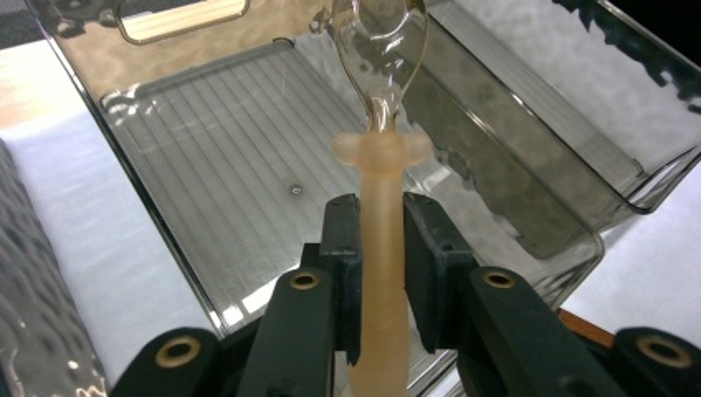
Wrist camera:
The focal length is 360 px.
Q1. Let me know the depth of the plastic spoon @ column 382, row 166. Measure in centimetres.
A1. 8.8 cm

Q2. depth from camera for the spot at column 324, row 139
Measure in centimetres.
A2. 25.4 cm

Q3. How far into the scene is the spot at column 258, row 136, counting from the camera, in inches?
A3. 9.7 in

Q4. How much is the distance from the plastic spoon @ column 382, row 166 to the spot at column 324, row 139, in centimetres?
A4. 17.1 cm

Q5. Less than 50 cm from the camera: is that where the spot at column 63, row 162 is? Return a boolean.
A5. true

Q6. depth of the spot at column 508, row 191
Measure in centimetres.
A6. 18.7 cm

